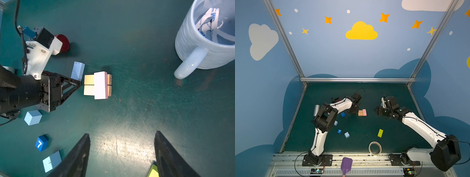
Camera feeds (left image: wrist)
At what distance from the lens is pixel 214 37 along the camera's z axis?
17.1cm

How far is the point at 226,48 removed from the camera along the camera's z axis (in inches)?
4.45

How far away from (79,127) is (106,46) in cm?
22.3

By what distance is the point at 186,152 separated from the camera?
19.3 cm

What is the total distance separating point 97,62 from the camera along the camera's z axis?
0.273 metres

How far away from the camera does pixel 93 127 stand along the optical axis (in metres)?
0.270

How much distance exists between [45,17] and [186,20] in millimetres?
472

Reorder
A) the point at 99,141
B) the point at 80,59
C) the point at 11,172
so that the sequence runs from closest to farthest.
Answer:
1. the point at 99,141
2. the point at 80,59
3. the point at 11,172

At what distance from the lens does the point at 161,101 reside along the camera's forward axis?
21.2cm

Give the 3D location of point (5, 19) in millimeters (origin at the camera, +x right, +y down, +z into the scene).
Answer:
(-555, -317, 479)

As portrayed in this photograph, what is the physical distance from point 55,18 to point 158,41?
0.369 meters

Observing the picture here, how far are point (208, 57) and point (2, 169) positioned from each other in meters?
0.716

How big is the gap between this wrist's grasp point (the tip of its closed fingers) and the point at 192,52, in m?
0.141

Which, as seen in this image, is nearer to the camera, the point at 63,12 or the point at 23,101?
the point at 23,101

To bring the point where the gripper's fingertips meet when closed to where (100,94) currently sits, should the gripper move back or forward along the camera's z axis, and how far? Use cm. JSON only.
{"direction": "forward", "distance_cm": 13.6}

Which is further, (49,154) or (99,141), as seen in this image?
(49,154)

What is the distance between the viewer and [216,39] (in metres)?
0.170

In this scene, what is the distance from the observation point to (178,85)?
20.1 cm

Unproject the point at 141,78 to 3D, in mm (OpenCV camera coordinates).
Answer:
(55, -21, 229)

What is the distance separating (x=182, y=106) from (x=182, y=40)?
0.382ft

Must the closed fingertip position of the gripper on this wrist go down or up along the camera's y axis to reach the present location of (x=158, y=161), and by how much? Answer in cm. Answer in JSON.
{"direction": "down", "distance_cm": 1.9}

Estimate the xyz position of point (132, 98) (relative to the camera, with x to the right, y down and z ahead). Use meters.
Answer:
(0.035, 0.020, 0.235)

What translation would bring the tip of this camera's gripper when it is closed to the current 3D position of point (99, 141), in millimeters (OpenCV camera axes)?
(-46, 80, 164)

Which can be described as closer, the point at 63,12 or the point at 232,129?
the point at 232,129

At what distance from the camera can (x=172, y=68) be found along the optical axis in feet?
0.674

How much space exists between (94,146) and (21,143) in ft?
1.017

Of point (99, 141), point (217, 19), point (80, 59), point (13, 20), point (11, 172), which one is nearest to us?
point (217, 19)
